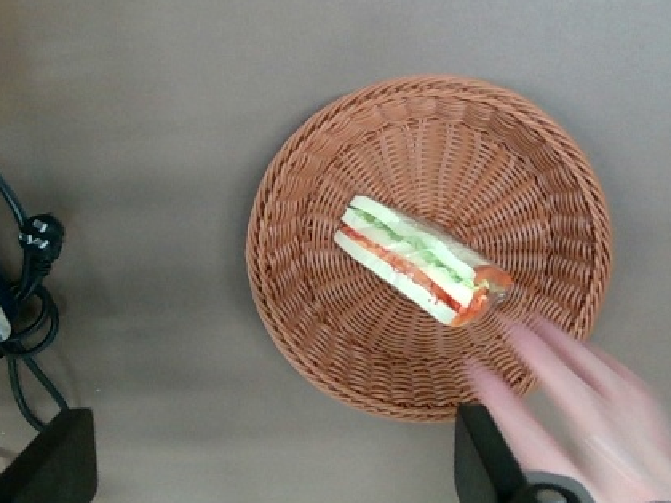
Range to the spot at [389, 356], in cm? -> 57.2 cm
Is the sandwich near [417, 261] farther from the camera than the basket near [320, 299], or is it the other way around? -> the basket
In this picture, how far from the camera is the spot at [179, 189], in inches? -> 21.8 in
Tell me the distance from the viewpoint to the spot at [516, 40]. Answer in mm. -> 493 mm
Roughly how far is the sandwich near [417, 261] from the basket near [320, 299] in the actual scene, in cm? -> 13.4 cm
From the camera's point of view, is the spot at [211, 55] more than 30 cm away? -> yes
